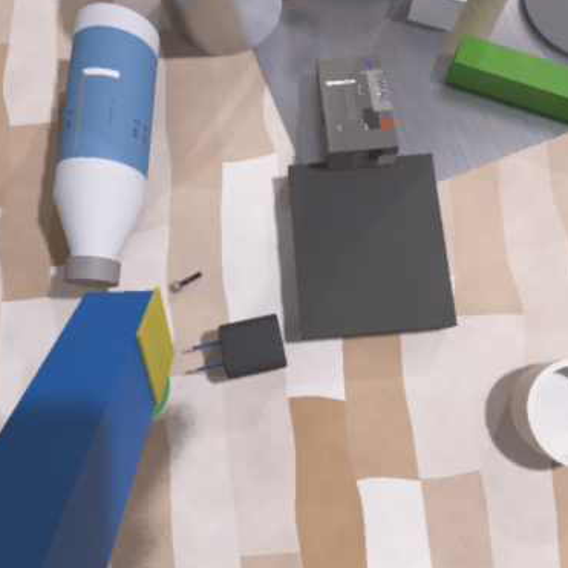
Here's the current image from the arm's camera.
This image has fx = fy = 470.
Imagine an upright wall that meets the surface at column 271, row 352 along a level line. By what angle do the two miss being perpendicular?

1 deg.

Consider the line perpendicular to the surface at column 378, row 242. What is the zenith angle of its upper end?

0 deg.

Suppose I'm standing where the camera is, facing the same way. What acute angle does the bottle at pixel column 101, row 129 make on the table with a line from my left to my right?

88 deg.

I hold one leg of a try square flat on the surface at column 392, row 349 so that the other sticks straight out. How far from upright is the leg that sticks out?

0 deg.

